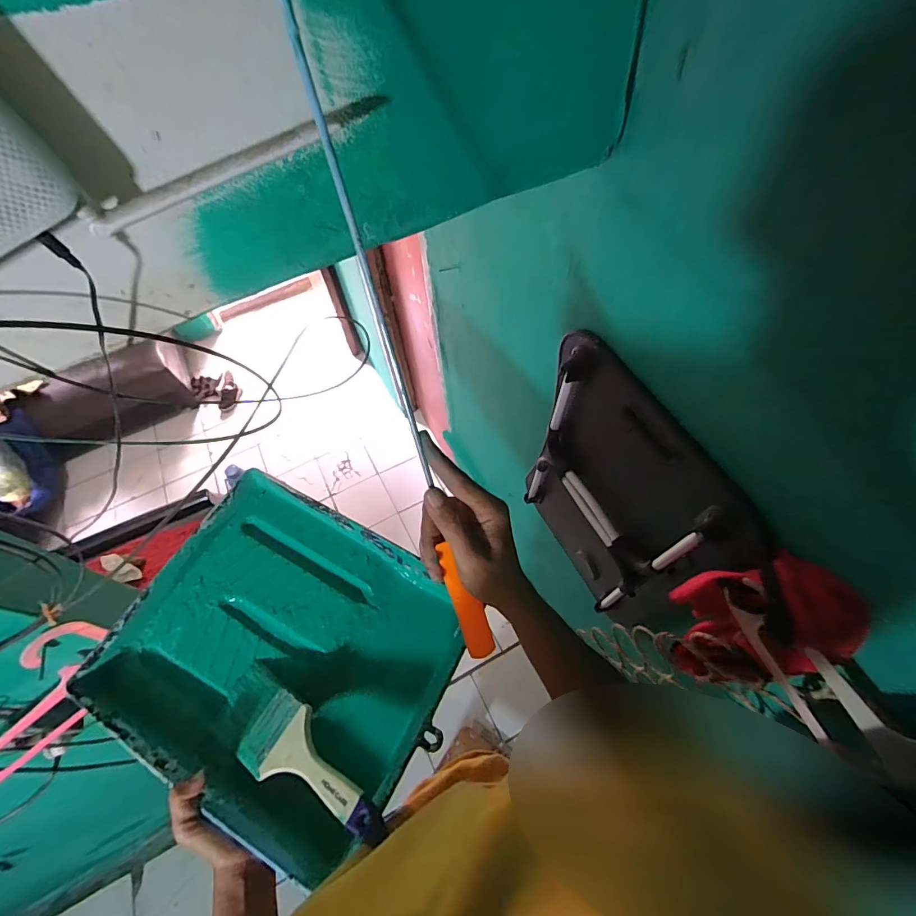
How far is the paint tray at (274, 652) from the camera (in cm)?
49.1
